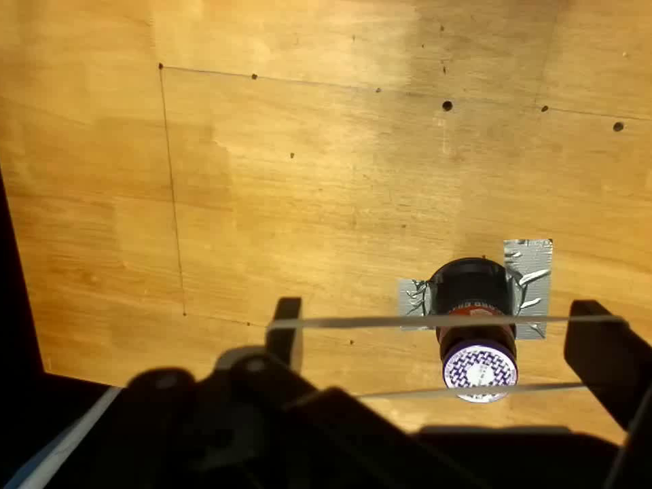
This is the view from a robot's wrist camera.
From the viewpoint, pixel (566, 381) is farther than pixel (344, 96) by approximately 3.5 inches.
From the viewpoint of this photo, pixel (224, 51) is 20.0 inches away.
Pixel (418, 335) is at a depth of 23.8 inches.
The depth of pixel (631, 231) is 19.5 inches.
